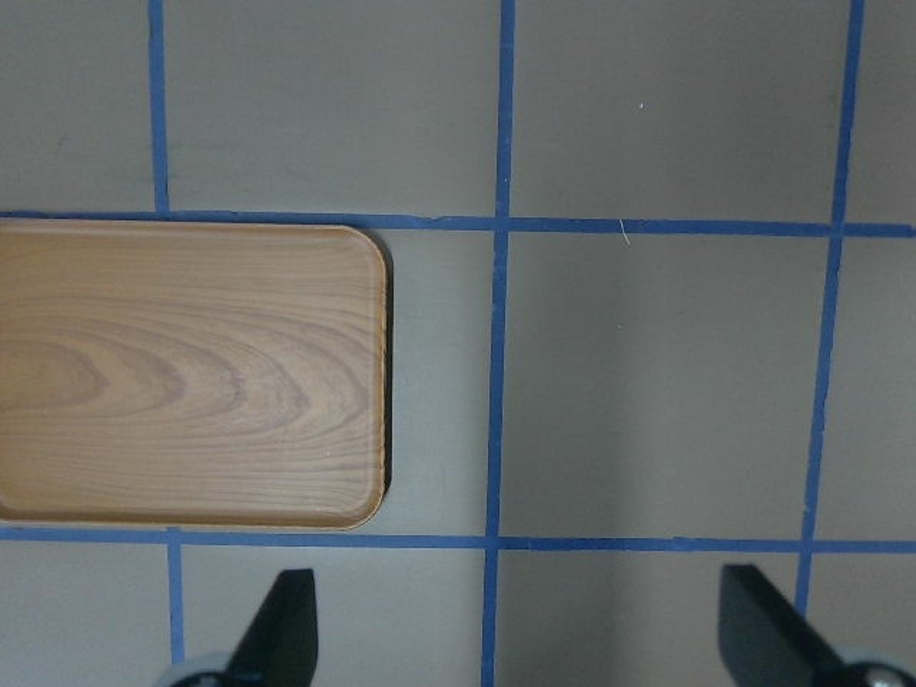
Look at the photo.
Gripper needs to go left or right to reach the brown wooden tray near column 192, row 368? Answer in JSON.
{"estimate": "left"}
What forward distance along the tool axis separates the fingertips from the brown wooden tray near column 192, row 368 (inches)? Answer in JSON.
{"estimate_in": 13.0}
